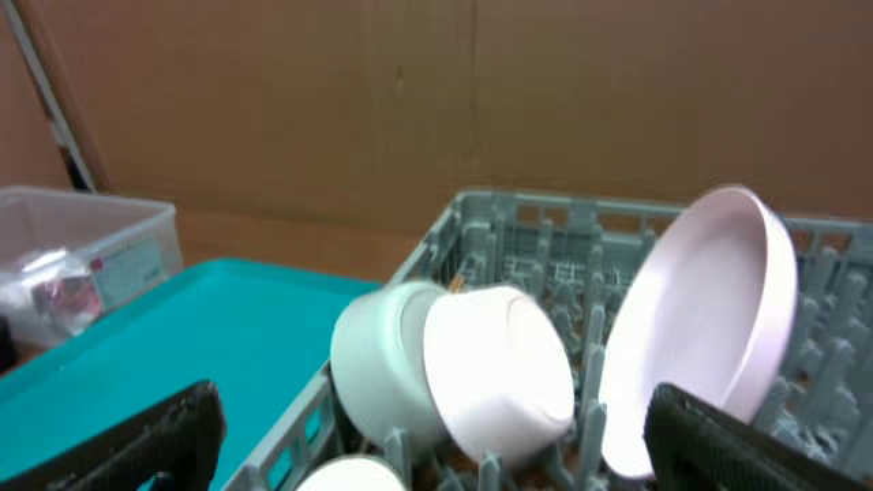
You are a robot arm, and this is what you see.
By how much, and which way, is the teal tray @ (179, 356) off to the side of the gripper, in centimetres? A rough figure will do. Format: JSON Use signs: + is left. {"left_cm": 25}
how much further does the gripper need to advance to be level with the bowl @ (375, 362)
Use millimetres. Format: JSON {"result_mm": 137}
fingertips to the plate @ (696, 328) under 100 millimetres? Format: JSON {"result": false}
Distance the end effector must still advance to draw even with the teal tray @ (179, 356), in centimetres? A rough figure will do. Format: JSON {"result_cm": 28}
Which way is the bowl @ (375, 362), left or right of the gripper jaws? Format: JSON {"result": "left"}
